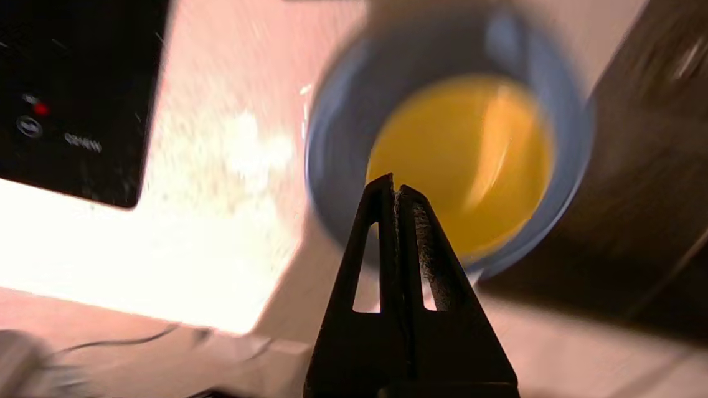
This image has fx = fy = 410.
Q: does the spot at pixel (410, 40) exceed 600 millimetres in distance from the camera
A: no
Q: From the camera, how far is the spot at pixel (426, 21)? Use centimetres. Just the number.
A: 27.6
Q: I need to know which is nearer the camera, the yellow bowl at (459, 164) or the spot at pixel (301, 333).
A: yellow bowl at (459, 164)
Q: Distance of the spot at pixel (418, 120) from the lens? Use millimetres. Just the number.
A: 300
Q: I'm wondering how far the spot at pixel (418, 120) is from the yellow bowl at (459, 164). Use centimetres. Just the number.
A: 4.5
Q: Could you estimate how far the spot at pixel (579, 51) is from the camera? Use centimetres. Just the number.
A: 28.9
